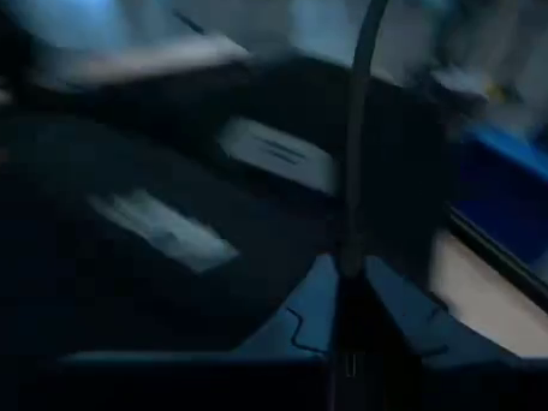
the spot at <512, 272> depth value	422 mm.
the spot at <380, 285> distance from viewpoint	83 mm.
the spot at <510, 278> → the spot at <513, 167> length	962 mm.
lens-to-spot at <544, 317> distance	391 mm.
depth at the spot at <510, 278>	422 mm.
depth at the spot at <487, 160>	1279 mm.
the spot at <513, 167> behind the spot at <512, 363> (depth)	1173 mm.
